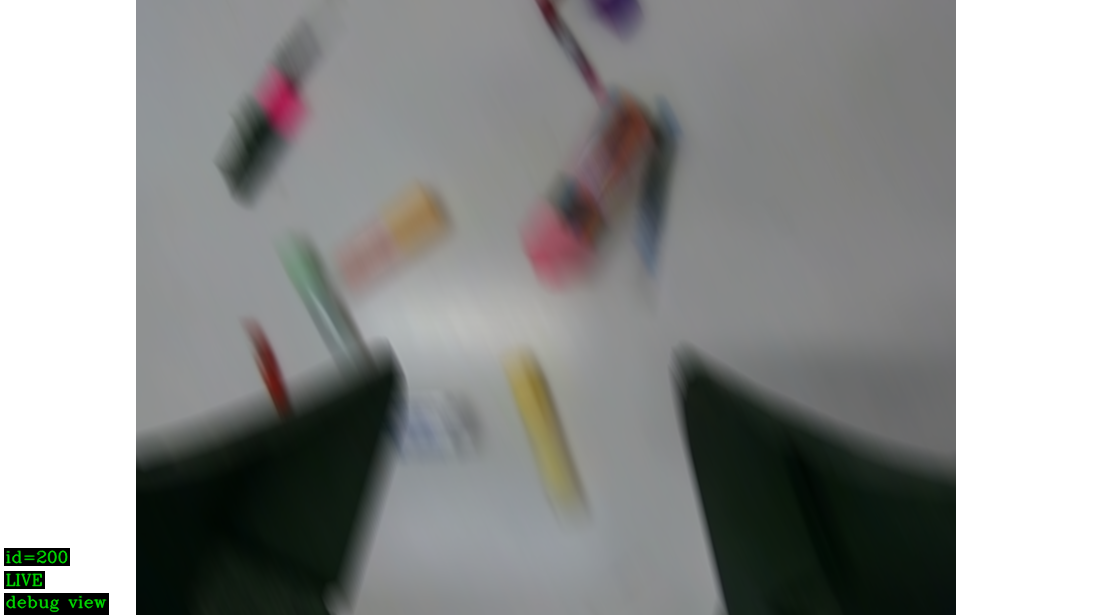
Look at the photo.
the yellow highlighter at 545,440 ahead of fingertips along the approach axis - 8.1 centimetres
